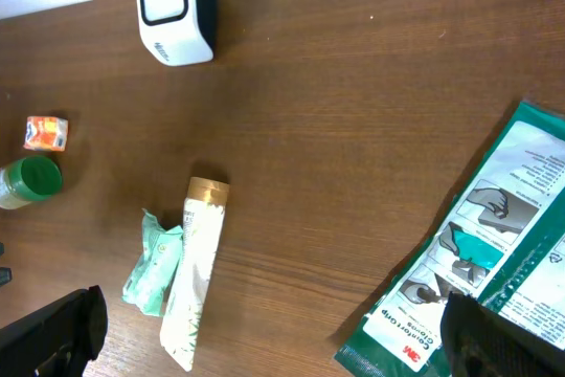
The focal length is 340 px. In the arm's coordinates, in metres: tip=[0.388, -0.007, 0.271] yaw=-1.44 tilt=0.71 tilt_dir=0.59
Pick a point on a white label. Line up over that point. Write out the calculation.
White label: at (533, 165)
Going straight down, the gripper lands at: (364, 271)
Error right in the picture ≈ 0.154 m
Error up in the picture ≈ 0.096 m
Picture right, in the arm's axes = (cos(yaw), sin(yaw)) = (cos(-1.44), sin(-1.44)) = (0.130, -0.991)
Picture up, in the arm's axes = (-sin(yaw), cos(yaw)) = (0.991, 0.130)
Move = error right · picture right + error up · picture up = 0.154 · (0.130, -0.991) + 0.096 · (0.991, 0.130) = (0.115, -0.140) m
New position = tip + move = (0.388, -0.007) + (0.115, -0.140) = (0.503, -0.147) m
Distance to move = √(0.115² + (-0.140)²) = 0.181 m
Lined up before the move (within 0.02 m)? 0.181 ≥ 0.02, so no
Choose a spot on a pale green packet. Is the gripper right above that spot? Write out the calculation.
Pale green packet: at (151, 275)
Going straight down, the gripper lands at: (364, 271)
Error right in the picture ≈ -0.237 m
Error up in the picture ≈ -0.007 m
Picture right, in the arm's axes = (cos(yaw), sin(yaw)) = (cos(-1.44), sin(-1.44)) = (0.130, -0.991)
Picture up, in the arm's axes = (-sin(yaw), cos(yaw)) = (0.991, 0.130)
Move = error right · picture right + error up · picture up = -0.237 · (0.130, -0.991) + (-0.007) · (0.991, 0.130) = (-0.038, 0.234) m
New position = tip + move = (0.388, -0.007) + (-0.038, 0.234) = (0.350, 0.227) m
Distance to move = √((-0.038)² + 0.234²) = 0.237 m
Lined up (within 0.02 m)? 0.237 ≥ 0.02, so no
